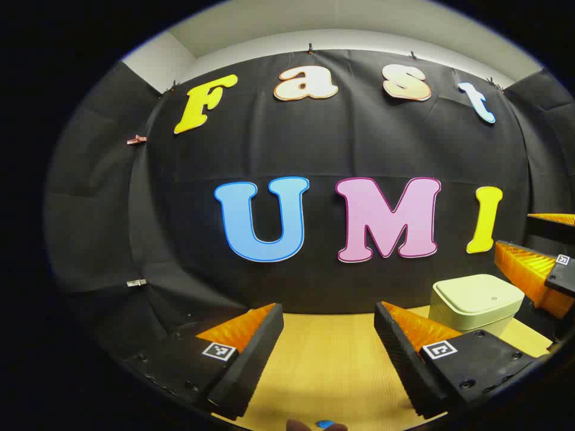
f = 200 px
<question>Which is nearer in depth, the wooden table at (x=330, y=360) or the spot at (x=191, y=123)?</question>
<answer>The wooden table at (x=330, y=360).</answer>
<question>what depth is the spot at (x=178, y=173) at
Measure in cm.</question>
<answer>About 68 cm.</answer>
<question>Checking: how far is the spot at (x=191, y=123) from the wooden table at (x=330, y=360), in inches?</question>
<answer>About 44 in.</answer>
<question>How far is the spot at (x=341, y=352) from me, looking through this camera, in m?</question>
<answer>About 0.43 m.</answer>
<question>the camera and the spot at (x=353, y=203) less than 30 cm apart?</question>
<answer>No.</answer>
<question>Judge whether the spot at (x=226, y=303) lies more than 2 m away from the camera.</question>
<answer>No.</answer>
